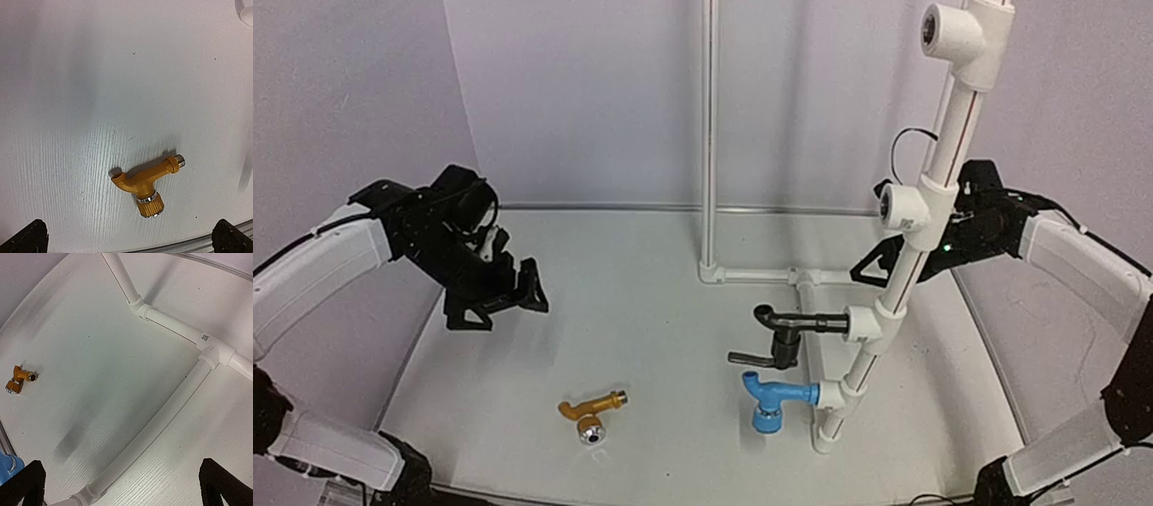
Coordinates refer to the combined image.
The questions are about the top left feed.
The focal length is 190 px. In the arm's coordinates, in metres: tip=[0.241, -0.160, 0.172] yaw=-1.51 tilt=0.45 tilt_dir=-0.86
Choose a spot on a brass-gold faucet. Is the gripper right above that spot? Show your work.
Brass-gold faucet: at (145, 182)
Going straight down, the gripper lands at: (85, 150)
Error right in the image ≈ 0.078 m
Error up in the image ≈ -0.048 m
Image right, in the arm's axes = (cos(yaw), sin(yaw)) = (cos(-1.51), sin(-1.51)) = (0.061, -0.998)
Image up, in the arm's axes = (-sin(yaw), cos(yaw)) = (0.998, 0.061)
Move = error right × image right + error up × image up = 0.078 × (0.061, -0.998) + (-0.048) × (0.998, 0.061) = (-0.043, -0.081) m
Goal = tip + move = (0.241, -0.160) + (-0.043, -0.081) = (0.198, -0.241) m
Distance to move = √((-0.043)² + (-0.081)²) = 0.092 m
Lined up (within 0.02 m)? 0.092 ≥ 0.02, so no
